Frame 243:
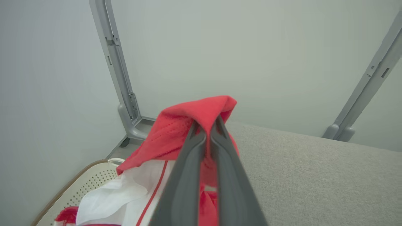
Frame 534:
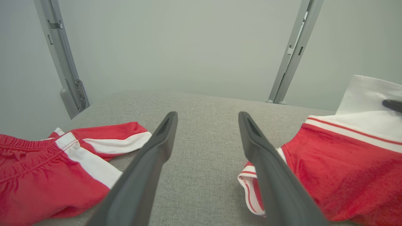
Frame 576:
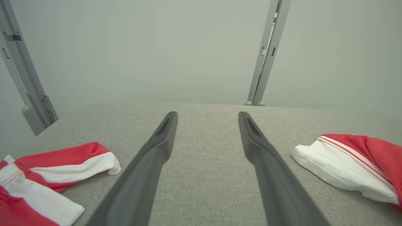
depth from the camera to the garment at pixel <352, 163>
228 mm.

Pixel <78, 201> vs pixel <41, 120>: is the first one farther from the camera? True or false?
False.

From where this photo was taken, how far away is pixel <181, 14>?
573 mm.

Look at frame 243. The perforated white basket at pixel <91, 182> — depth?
569 mm.

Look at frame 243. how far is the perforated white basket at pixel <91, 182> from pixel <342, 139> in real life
1055 mm.

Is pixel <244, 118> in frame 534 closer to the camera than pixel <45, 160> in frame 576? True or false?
True.

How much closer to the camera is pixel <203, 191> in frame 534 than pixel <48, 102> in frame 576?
511 mm.

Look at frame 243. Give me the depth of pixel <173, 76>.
711 mm.

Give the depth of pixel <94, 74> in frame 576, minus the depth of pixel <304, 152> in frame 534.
461 mm.

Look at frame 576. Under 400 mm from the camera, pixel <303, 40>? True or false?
False.

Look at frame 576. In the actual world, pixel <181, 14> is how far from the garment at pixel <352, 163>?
639 mm.

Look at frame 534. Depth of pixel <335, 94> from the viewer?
711 mm.

